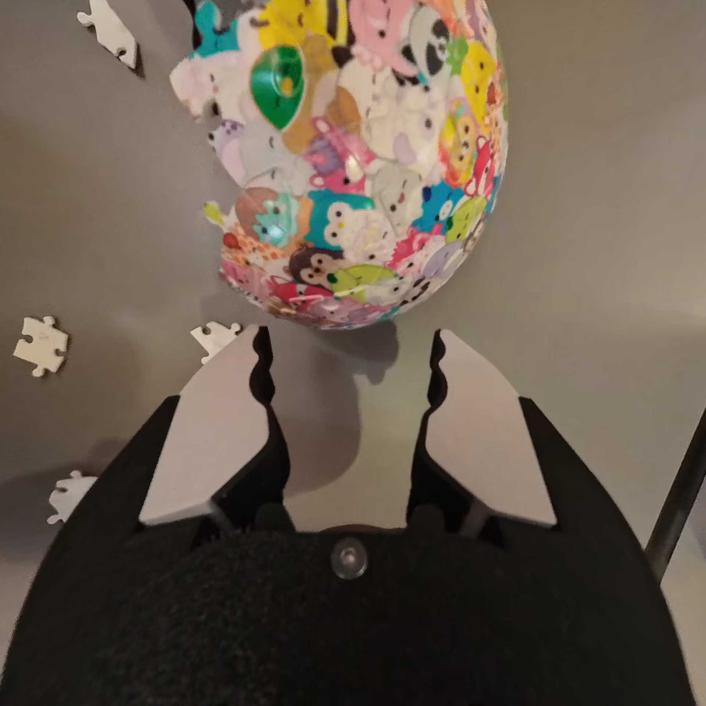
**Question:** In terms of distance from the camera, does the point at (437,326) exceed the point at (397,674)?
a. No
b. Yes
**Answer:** b

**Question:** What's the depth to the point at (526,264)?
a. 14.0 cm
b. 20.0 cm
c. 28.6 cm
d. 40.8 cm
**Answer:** b

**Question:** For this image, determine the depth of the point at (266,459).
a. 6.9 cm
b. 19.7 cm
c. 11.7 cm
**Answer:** a

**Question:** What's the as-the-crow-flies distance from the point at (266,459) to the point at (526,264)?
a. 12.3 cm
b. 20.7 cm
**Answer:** b

